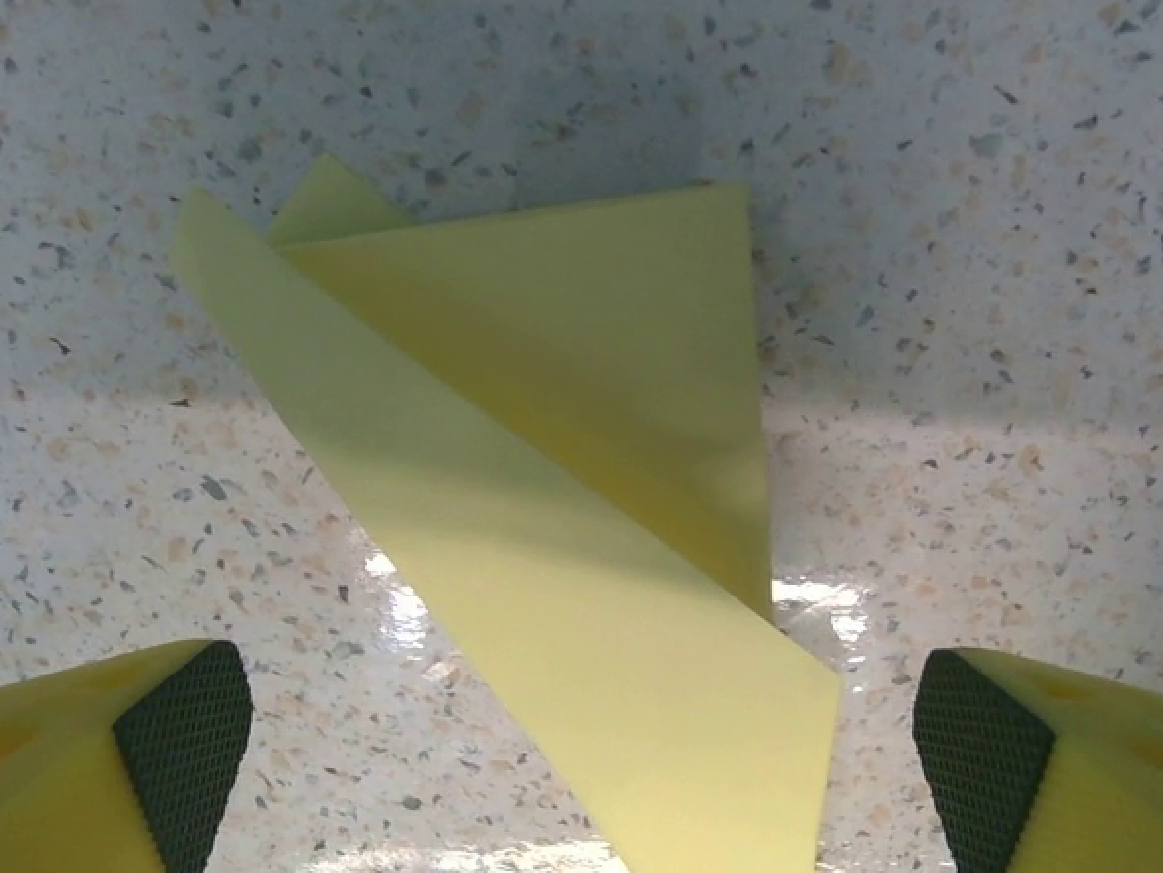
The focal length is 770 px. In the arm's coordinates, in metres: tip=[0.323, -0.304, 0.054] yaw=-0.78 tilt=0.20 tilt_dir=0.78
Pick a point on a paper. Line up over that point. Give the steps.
Paper: pixel (520, 390)
Spot straight below the gripper: (581, 554)
Offset right in the picture ≈ -0.010 m
Offset up in the picture ≈ 0.026 m
Picture right, in the arm's axes = (cos(yaw), sin(yaw)) = (cos(-0.78), sin(-0.78)) = (0.711, -0.703)
Picture up, in the arm's axes = (-sin(yaw), cos(yaw)) = (0.703, 0.711)
Move = offset right * picture right + offset up * picture up = -0.010 * (0.711, -0.703) + 0.026 * (0.703, 0.711) = (0.011, 0.026) m
Target = tip + move = (0.323, -0.304) + (0.011, 0.026) = (0.334, -0.278) m
Length of the move = sqrt(0.011^2 + 0.026^2) = 0.028 m
Lined up already (within 0.02 m)? 0.028 >= 0.02, so no
